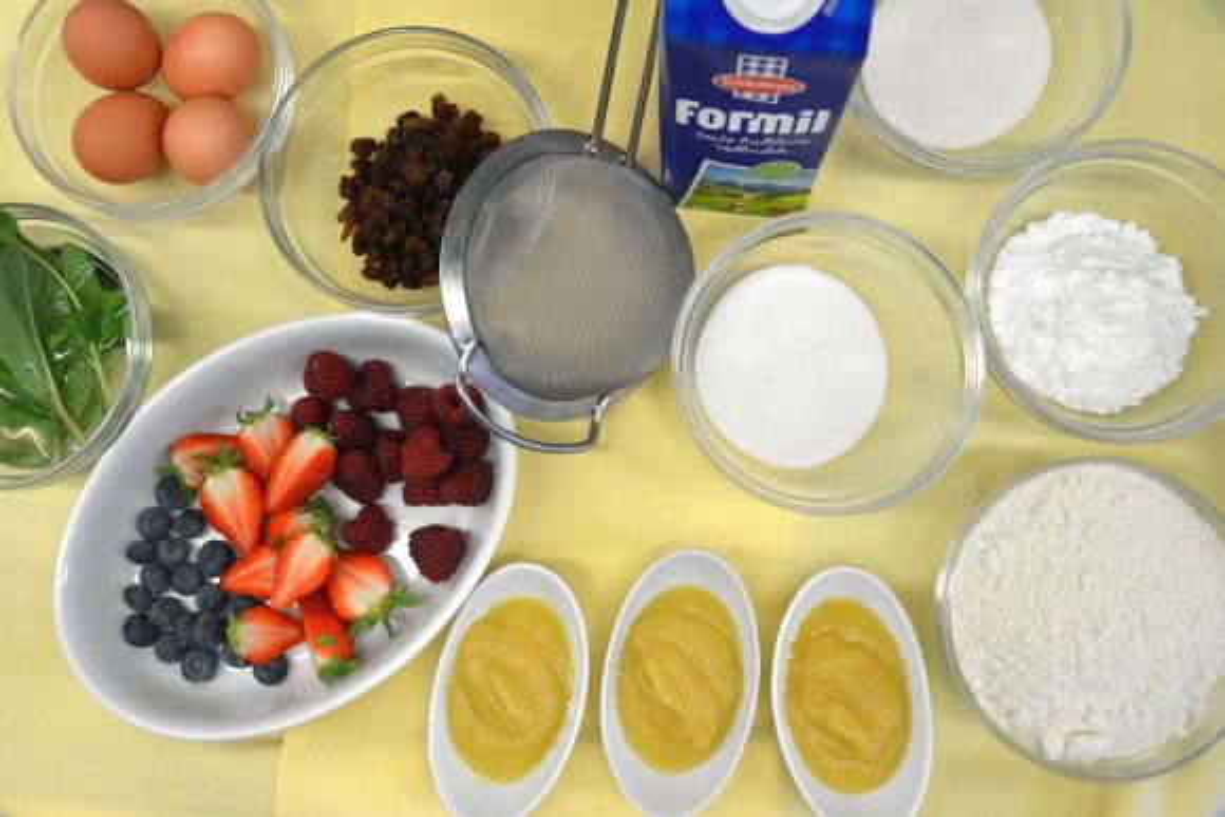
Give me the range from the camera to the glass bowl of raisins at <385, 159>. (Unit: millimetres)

582 mm

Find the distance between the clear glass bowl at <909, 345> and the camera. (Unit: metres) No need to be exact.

0.59 m

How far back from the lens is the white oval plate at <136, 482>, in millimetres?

580 mm

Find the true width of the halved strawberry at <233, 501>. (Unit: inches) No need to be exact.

1 in

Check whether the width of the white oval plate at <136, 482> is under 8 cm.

Nope

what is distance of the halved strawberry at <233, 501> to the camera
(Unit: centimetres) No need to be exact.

57 cm

